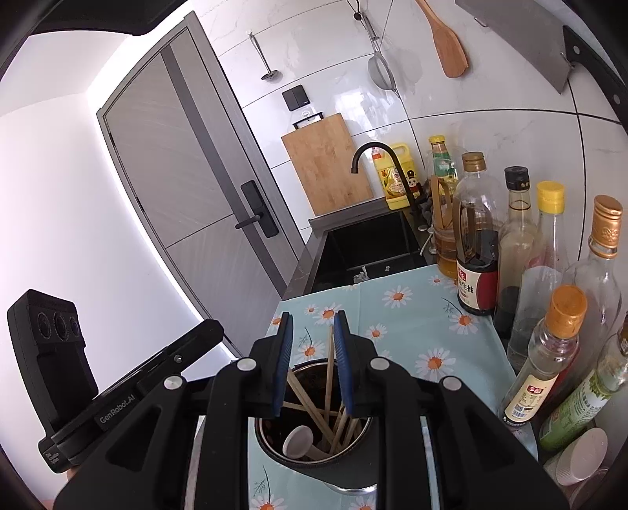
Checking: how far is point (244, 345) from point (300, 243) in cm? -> 96 centimeters
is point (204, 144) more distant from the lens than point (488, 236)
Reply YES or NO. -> YES
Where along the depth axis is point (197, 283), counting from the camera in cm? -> 141 centimeters
